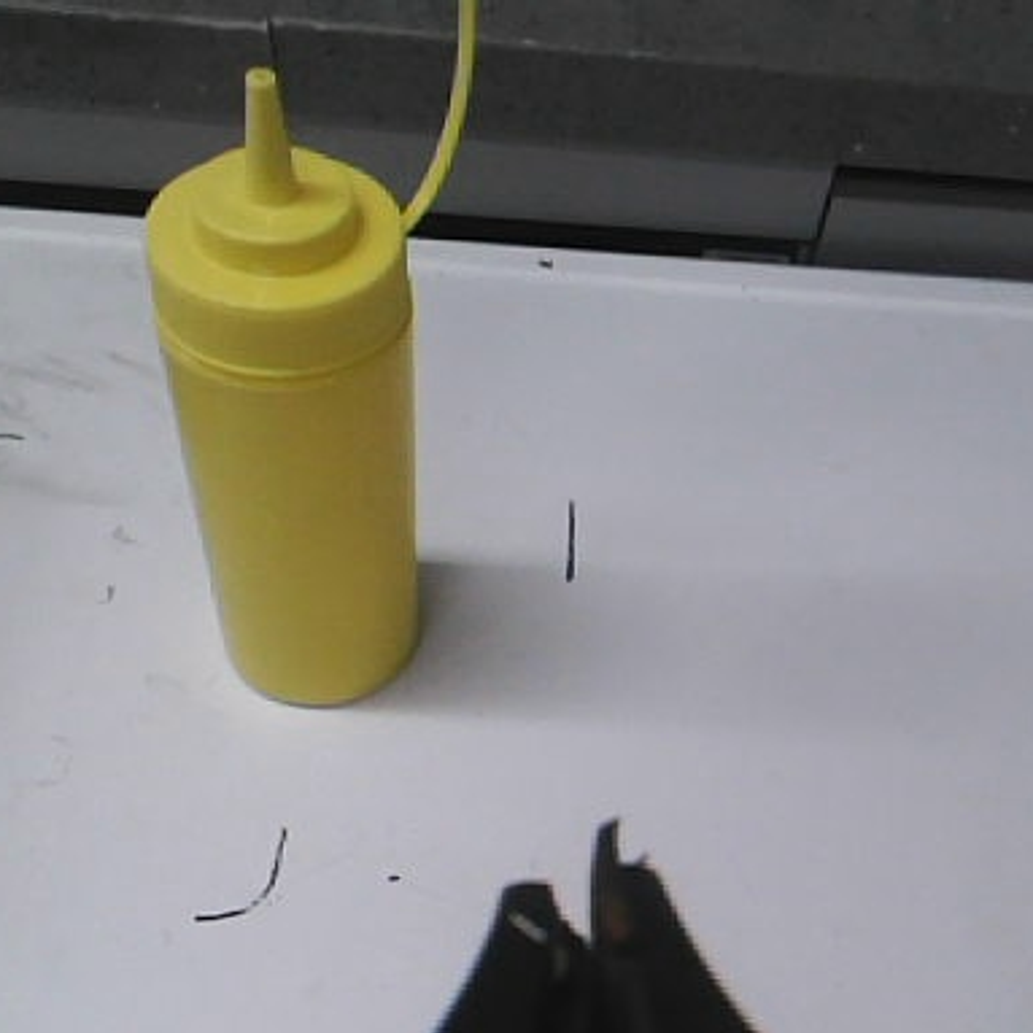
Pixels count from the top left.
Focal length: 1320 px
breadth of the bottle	59 mm
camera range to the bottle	294 mm
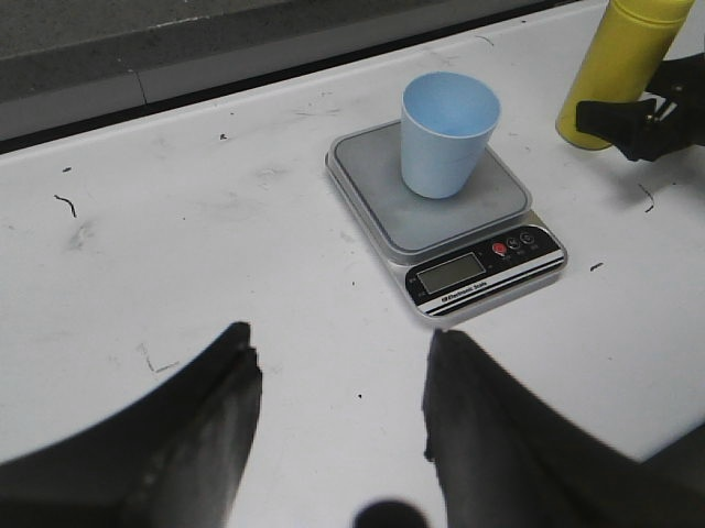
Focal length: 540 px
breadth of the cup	67 mm
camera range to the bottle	452 mm
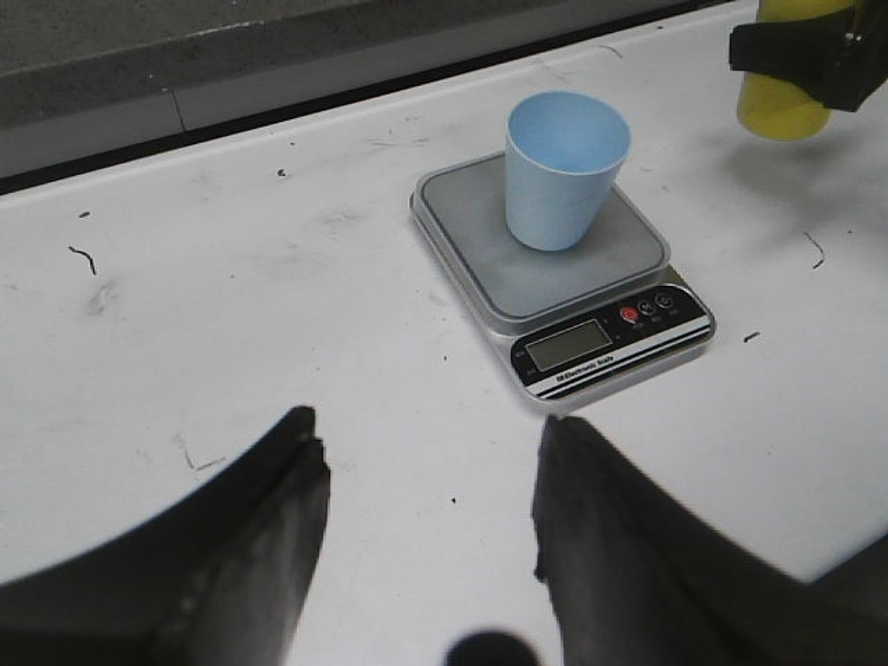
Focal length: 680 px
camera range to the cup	449 mm
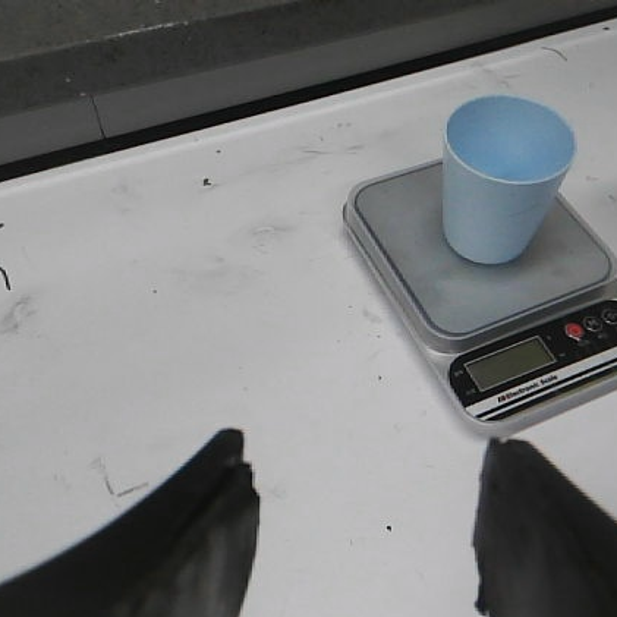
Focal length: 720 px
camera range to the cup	448 mm
